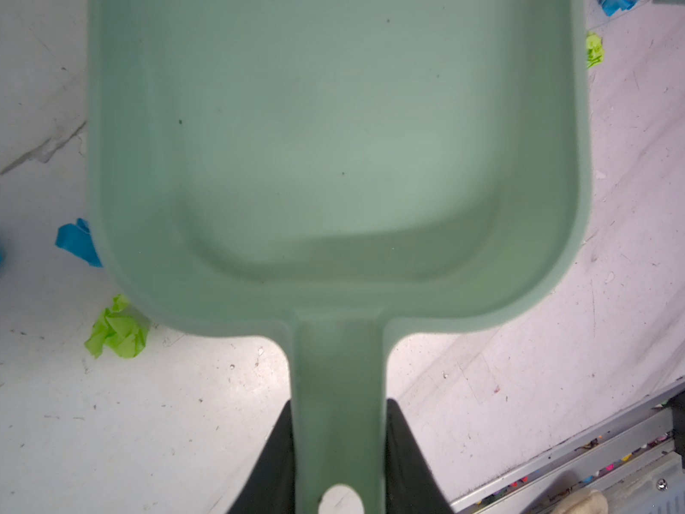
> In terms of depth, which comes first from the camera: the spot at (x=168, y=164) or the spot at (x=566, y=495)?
spot at (x=168, y=164)
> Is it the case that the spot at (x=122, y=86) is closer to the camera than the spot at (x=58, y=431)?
Yes.
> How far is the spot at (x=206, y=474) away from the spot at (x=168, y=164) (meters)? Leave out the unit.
0.162
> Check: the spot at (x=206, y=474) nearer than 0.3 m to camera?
Yes.
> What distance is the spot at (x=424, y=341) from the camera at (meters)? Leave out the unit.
0.190
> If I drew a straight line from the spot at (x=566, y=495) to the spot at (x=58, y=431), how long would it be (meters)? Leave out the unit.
0.355
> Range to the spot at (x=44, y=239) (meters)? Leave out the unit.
0.137
